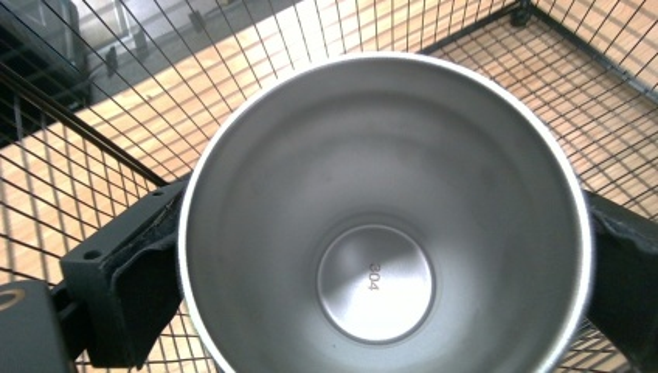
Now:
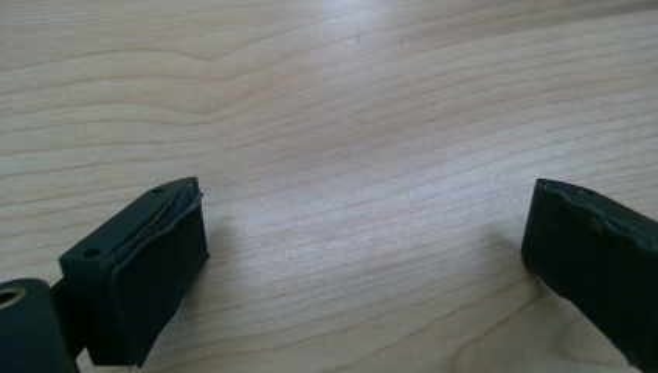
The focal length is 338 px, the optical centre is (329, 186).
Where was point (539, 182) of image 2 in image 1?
out of view
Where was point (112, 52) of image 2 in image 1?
out of view
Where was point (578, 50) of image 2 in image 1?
out of view
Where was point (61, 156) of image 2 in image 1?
out of view
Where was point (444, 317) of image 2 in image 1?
out of view
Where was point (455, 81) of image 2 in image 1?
out of view
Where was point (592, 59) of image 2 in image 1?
out of view
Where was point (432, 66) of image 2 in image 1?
out of view
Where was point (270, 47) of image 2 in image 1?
out of view
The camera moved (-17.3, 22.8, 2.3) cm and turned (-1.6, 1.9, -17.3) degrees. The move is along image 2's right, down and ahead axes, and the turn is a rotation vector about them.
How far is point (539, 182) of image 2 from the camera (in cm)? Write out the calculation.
In image 1: out of view, so can't triangulate
Estimated depth ≈ 7.7 cm
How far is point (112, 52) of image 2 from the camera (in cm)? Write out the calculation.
In image 1: out of view, so can't triangulate
Estimated depth ≈ 12.9 cm
